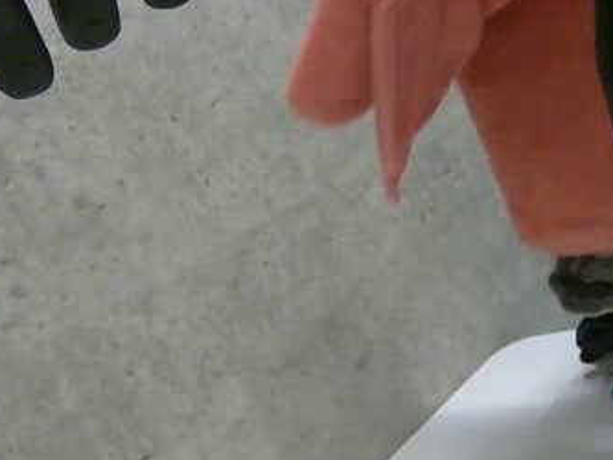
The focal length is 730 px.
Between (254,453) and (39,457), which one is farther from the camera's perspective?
(254,453)

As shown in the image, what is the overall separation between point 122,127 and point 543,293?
67.3 centimetres

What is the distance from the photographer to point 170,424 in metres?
0.67

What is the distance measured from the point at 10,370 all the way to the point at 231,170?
0.31 metres

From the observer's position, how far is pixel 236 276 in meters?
0.76

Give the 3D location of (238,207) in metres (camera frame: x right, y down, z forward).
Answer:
(-0.074, -0.025, 0.783)

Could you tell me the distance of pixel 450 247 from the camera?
0.98 meters

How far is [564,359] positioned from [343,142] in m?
0.37

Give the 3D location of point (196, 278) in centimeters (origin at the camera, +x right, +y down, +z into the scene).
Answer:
(-11.1, 4.9, 72.8)

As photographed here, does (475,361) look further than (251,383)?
Yes

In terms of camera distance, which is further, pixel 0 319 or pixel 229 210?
pixel 229 210

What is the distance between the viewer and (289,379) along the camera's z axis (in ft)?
2.51

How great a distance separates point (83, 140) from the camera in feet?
2.28

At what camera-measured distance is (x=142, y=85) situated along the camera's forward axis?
751 mm

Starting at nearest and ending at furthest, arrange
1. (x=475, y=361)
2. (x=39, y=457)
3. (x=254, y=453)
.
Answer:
(x=39, y=457)
(x=254, y=453)
(x=475, y=361)

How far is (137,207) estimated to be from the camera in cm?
70.9

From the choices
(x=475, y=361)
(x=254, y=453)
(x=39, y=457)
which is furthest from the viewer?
(x=475, y=361)

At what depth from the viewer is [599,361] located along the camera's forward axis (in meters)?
0.65

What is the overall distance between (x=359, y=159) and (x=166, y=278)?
1.059 ft

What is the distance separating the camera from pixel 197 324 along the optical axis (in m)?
0.72

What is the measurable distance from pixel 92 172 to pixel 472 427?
47.7 centimetres

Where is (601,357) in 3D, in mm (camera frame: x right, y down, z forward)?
(262, 114, 639)

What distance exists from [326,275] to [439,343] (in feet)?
0.62
